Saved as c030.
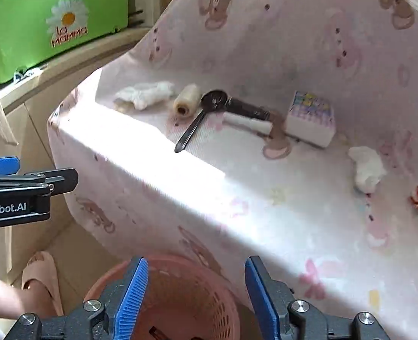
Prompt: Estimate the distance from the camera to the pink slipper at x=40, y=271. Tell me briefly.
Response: Roughly 438 mm from the viewpoint.

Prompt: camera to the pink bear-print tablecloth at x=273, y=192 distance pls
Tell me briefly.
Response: It's 183 mm away.

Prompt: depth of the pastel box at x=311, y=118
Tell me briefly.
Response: Its depth is about 218 mm.

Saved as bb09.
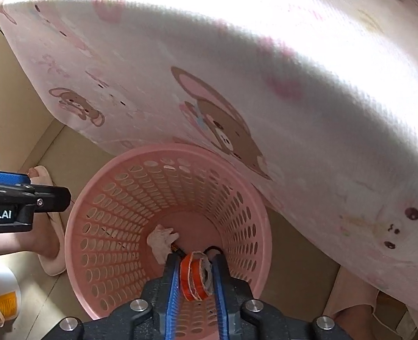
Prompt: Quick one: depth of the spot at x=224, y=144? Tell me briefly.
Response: The spot at x=224, y=144 sits about 135 mm away.

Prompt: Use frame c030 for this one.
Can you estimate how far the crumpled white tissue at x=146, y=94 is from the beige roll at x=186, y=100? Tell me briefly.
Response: It's about 58 mm.

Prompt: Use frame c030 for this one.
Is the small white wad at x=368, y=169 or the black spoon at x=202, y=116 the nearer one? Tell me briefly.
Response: The nearer one is the small white wad.

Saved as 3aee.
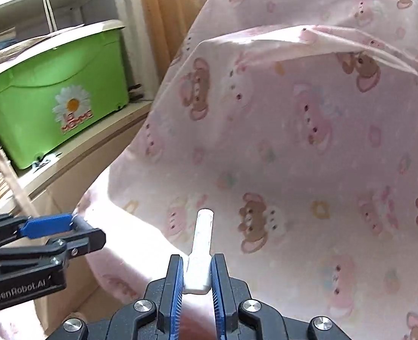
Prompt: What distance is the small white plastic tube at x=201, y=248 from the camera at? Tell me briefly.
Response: It's roughly 126 mm from the lens.

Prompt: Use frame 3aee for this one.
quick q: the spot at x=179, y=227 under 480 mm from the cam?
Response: Yep.

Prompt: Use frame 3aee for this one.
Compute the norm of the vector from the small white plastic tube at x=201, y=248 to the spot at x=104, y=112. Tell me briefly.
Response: About 612 mm apart.

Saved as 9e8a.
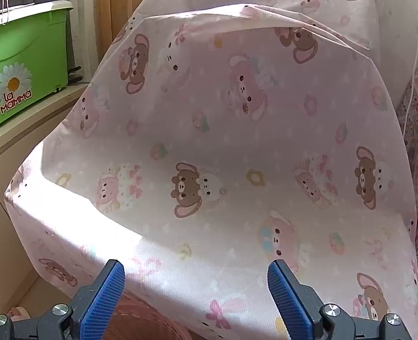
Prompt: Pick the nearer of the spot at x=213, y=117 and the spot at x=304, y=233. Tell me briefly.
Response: Closer: the spot at x=304, y=233

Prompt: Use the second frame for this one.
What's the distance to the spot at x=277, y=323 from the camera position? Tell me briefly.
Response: The spot at x=277, y=323 sits about 62 mm away.

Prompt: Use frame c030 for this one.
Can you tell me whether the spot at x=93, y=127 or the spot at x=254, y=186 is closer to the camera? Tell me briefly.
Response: Pretty sure it's the spot at x=254, y=186.

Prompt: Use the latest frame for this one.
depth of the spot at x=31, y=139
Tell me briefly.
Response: Maybe 461 mm.

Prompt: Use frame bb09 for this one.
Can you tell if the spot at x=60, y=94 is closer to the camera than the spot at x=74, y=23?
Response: Nope.

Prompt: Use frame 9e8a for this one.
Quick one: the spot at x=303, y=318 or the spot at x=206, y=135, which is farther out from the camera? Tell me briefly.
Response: I'd go with the spot at x=206, y=135.

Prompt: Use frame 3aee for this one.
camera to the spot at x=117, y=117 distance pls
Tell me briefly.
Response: 623 mm, roughly.

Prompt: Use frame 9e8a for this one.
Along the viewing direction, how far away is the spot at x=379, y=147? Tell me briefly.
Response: Close to 273 mm.

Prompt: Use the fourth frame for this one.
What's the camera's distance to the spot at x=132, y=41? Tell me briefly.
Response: Maybe 322 mm.

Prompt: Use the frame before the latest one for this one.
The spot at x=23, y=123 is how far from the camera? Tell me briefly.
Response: Maybe 408 mm.

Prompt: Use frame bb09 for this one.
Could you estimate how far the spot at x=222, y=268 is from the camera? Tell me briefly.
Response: It's about 102 mm away.

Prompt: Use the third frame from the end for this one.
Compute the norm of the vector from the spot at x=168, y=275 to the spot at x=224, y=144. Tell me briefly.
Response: Straight line: 78 mm.

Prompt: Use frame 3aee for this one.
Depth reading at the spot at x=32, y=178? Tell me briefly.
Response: The spot at x=32, y=178 sits about 420 mm away.

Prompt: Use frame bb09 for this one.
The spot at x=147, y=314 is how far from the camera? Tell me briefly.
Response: Its depth is about 67 mm.

